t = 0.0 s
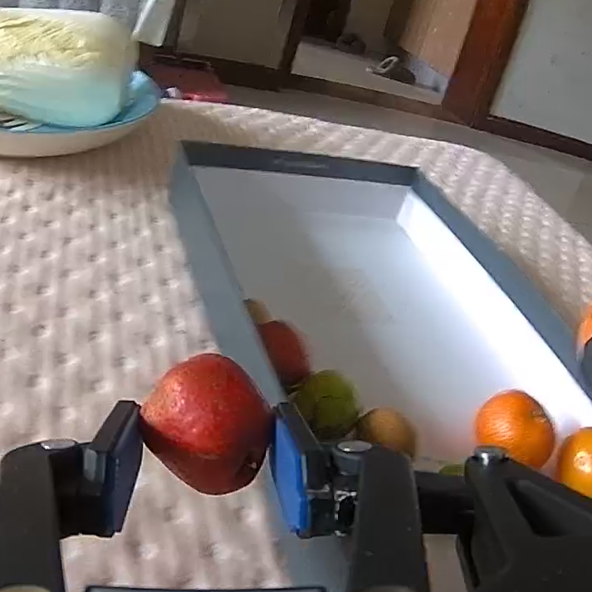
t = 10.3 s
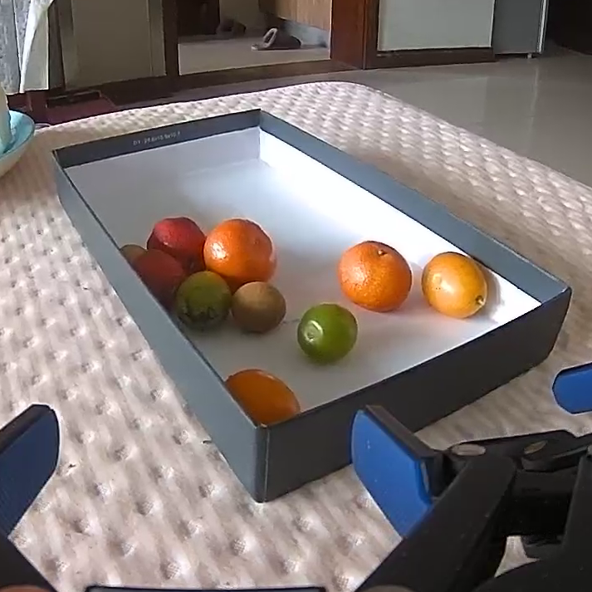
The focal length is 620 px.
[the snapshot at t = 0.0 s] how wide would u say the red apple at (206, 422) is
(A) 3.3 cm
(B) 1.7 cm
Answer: (A)
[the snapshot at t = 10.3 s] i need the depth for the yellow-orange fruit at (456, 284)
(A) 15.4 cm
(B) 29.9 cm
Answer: (B)
